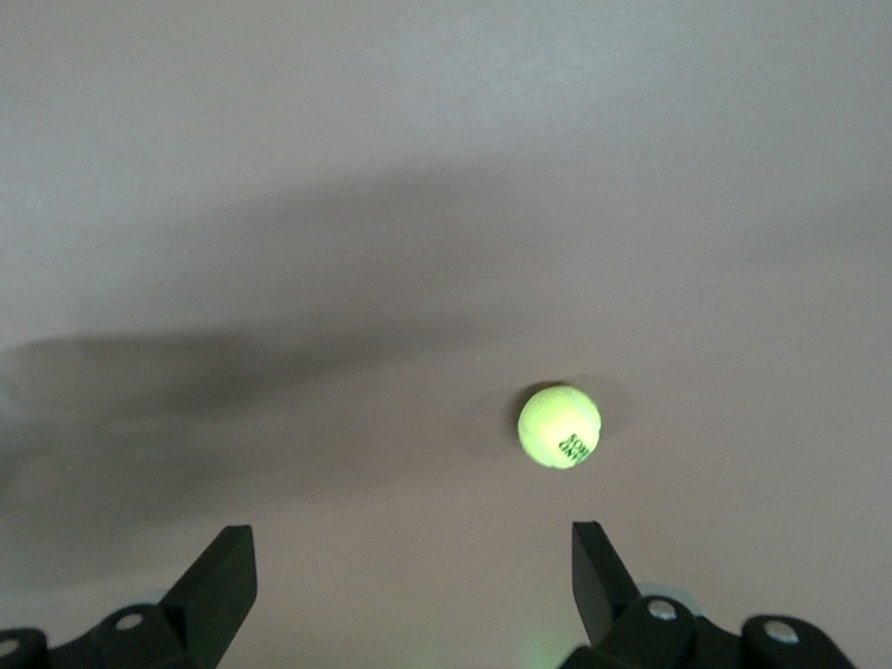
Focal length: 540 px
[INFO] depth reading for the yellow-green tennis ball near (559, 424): 43.5 centimeters.
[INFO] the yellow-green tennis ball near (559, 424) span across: 6.6 centimeters.
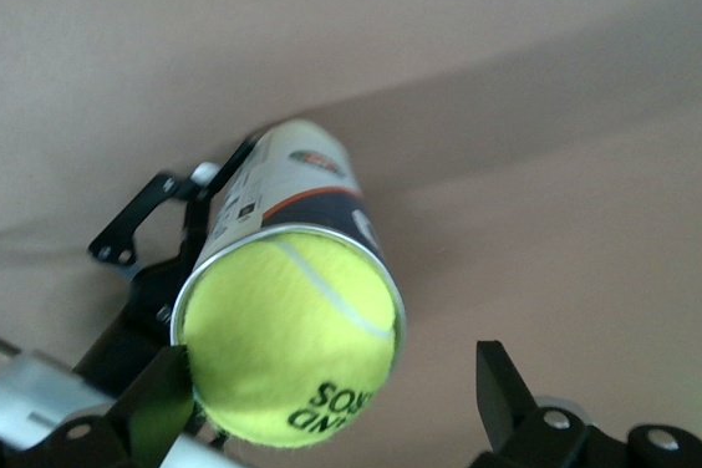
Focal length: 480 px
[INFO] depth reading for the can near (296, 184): 19.5 centimeters.
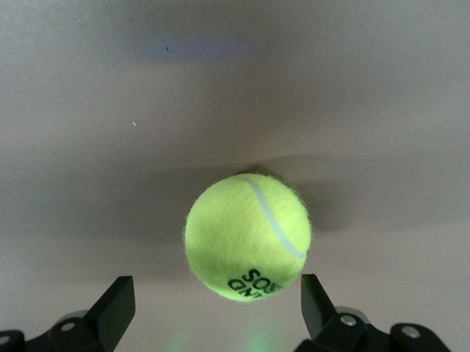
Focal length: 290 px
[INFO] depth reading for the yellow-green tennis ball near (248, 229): 13.1 centimeters.
